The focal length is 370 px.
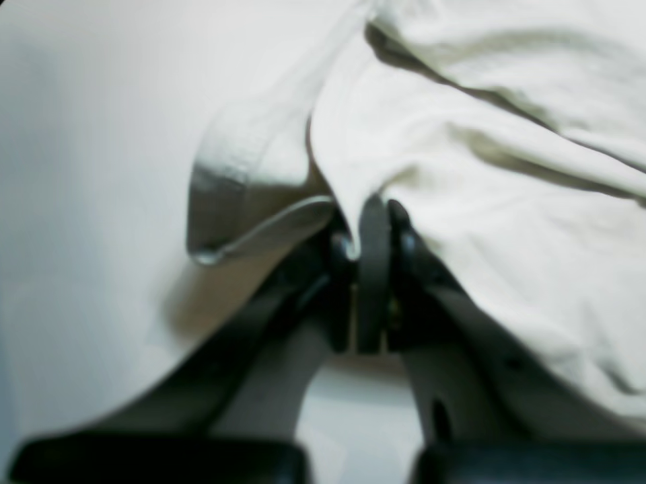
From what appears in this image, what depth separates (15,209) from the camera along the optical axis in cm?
21.3

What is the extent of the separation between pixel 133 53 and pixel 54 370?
0.613ft

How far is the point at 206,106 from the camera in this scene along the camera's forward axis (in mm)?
234

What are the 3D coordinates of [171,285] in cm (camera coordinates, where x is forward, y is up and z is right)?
(21.0, -2.4, -8.2)

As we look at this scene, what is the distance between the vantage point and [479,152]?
205 millimetres

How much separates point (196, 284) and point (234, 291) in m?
0.021

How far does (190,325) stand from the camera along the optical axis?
206 millimetres

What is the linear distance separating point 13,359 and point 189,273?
0.301 feet

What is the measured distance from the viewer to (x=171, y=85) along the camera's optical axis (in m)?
0.236

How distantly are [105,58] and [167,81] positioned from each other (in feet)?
0.125

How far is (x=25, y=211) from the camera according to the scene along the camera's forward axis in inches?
8.41

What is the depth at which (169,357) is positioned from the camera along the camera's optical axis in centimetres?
20.2

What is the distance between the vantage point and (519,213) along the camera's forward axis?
7.92 inches

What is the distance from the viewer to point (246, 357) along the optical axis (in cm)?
6.3

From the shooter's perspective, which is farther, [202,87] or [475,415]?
[202,87]

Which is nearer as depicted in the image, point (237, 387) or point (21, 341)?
point (237, 387)

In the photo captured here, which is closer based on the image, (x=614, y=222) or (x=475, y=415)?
(x=475, y=415)

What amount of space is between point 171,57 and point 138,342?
0.567ft

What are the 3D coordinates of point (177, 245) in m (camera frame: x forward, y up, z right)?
(0.216, -0.002, -0.081)

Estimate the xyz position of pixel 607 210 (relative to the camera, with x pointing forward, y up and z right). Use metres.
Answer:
(0.205, 0.020, 0.173)

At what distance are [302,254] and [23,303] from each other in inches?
7.27
